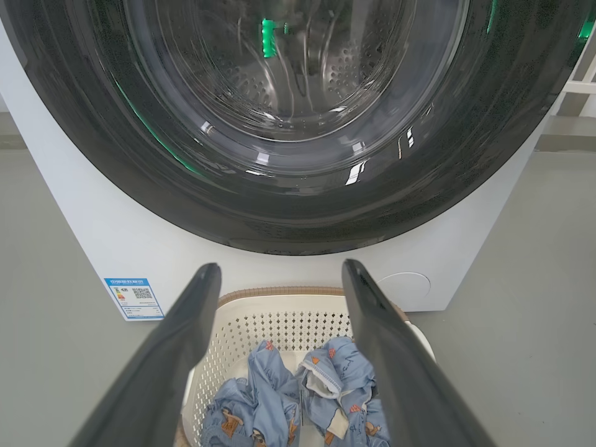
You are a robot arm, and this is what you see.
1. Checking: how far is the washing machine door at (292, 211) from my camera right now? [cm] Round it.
Maybe 36 cm.
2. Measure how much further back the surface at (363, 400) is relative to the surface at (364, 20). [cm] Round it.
I'd say 10 cm.
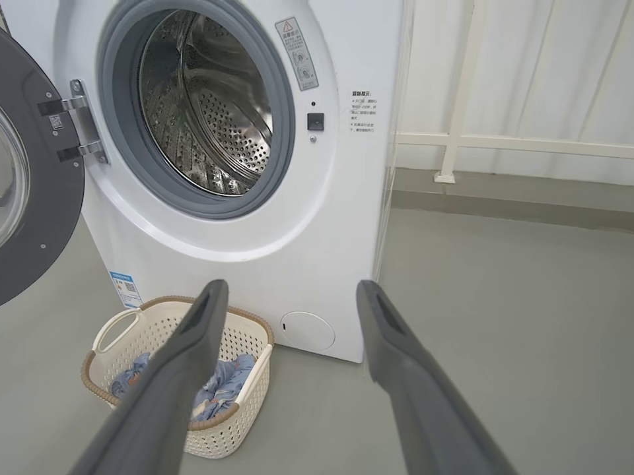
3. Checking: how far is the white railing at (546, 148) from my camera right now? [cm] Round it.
Maybe 111 cm.
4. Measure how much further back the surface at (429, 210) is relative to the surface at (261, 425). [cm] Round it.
I'd say 68 cm.
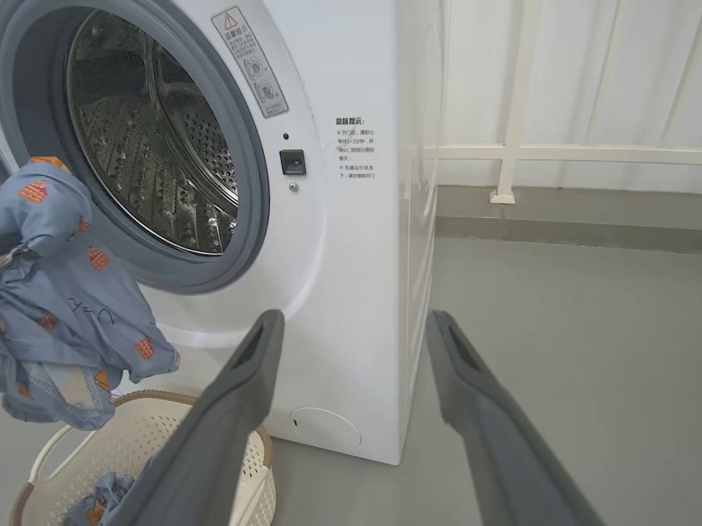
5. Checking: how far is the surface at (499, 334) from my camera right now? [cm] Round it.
Maybe 75 cm.
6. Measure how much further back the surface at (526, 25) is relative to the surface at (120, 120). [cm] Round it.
I'd say 26 cm.
